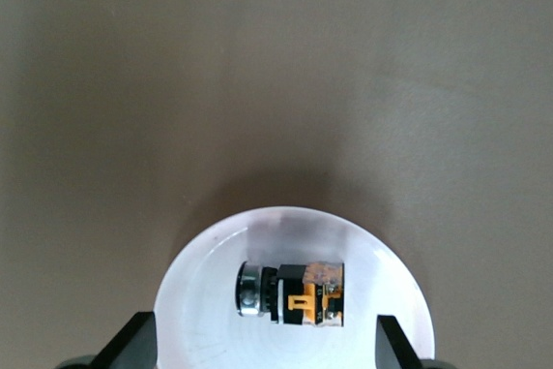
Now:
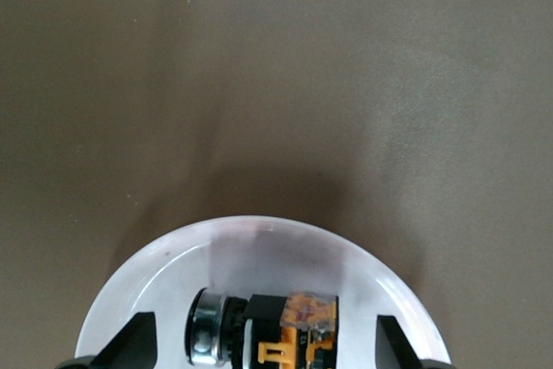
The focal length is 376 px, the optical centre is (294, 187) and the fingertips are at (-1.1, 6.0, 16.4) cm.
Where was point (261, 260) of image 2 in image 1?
[285, 237]
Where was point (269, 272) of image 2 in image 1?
[292, 247]
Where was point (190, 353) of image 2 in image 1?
[240, 306]
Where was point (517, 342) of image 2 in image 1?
[478, 290]
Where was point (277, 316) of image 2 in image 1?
[300, 277]
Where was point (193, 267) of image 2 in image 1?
[236, 246]
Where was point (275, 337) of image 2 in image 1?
[299, 291]
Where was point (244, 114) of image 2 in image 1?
[267, 133]
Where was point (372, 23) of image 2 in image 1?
[359, 60]
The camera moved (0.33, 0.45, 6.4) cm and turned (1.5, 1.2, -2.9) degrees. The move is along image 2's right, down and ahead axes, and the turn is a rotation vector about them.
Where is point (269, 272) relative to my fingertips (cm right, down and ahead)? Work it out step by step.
In image 1: (292, 247)
Lens distortion: small
Without the rotation = (292, 247) rotated by (-1.5, -1.2, 2.9) degrees = (281, 257)
Parallax in y = 257 − 272 = -15 px
Pixels from centre = 257 − 187 = 70 px
Depth = (focal length × move down − pixels from centre × move ahead) / parallax = (376 × 0.45 − 70 × 6.4) / (-15) = (169.2 − 448) / (-15) = -278.8 / (-15) = 18.6 cm
Right of the camera = (x − centre x) × depth / focal length = (269 − 294) × 18.6 / 376 = -1.2 cm
Down from the camera = (y − centre y) × depth / focal length = (272 − 187) × 18.6 / 376 = 4.2 cm
Offset = (right, down, depth) − fingertips = (-1.2, 4.2, 18.6) − (-1.1, 6.0, 16.4) = (-0.1, -1.8, 2.2) cm
Between the fingers? no
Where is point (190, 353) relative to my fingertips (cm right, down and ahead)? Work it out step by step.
In image 1: (240, 306)
Lens distortion: small
Without the rotation = (240, 306) rotated by (-1.5, -1.2, 2.9) degrees = (225, 314)
Parallax in y = 314 − 353 = -39 px
Pixels from centre = 314 − 187 = 127 px
Depth = (focal length × move down − pixels from centre × move ahead) / parallax = (376 × 0.45 − 127 × 6.4) / (-39) = (169.2 − 812.8) / (-39) = -643.6 / (-39) = 16.5 cm
Right of the camera = (x − centre x) × depth / focal length = (190 − 294) × 16.5 / 376 = -4.6 cm
Down from the camera = (y − centre y) × depth / focal length = (353 − 187) × 16.5 / 376 = 7.3 cm
Offset = (right, down, depth) − fingertips = (-4.6, 7.3, 16.5) − (-1.1, 6.0, 16.4) = (-3.5, 1.3, 0.1) cm
Between the fingers? maybe
